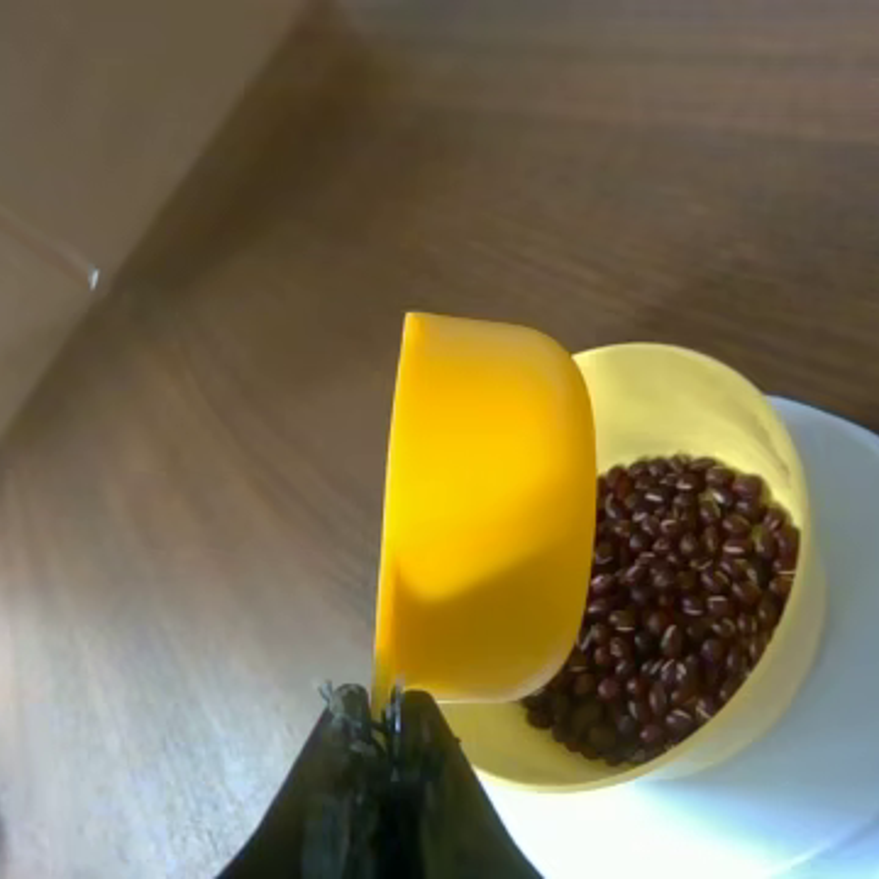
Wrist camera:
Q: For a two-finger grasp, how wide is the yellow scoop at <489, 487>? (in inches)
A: 1.2
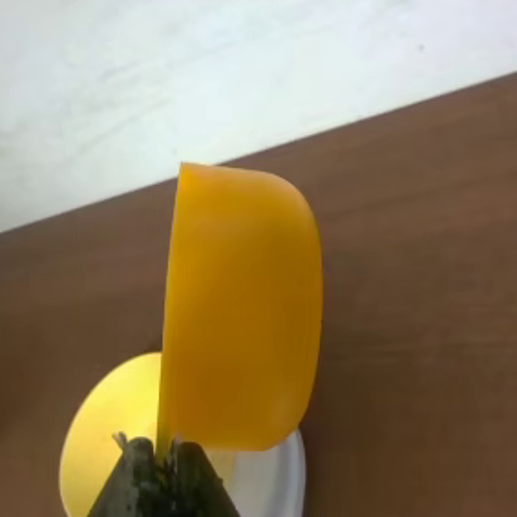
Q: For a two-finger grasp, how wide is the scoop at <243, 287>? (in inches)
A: 1.3
